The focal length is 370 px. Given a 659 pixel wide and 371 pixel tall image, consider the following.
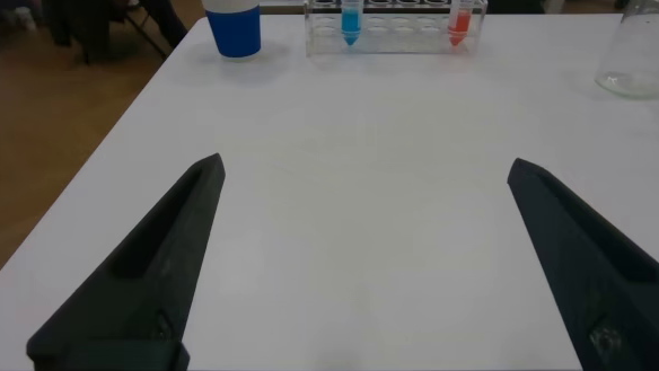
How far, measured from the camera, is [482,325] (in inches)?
9.23

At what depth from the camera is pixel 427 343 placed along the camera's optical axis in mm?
227

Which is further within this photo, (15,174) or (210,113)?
(15,174)

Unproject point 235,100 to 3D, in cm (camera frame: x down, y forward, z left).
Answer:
(-9.9, 42.7, 11.0)

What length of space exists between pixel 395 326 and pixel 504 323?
0.07 meters

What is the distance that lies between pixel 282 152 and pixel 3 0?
126.99 inches

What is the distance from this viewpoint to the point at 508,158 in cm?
35.1

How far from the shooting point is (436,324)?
0.773ft

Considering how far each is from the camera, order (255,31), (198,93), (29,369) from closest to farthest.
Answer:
(29,369), (198,93), (255,31)

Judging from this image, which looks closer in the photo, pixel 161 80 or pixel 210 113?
pixel 210 113

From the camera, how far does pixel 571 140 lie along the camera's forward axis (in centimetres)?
37.1

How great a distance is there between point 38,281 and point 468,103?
0.44 meters

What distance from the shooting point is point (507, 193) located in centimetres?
31.6

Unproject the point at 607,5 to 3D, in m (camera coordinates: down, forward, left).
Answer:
(-1.368, 2.693, -2.108)

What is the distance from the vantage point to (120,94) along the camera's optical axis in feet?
6.09

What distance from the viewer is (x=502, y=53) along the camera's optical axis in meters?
0.51

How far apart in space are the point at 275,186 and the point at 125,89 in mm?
1920

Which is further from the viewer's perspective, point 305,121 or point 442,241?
point 305,121

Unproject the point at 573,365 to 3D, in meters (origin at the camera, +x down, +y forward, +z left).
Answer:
(0.108, 0.216, -0.147)

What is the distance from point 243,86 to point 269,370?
33.8cm

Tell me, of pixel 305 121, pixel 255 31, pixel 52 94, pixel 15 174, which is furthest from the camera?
pixel 52 94

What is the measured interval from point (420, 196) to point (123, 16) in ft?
7.80

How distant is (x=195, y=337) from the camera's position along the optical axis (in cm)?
23.1
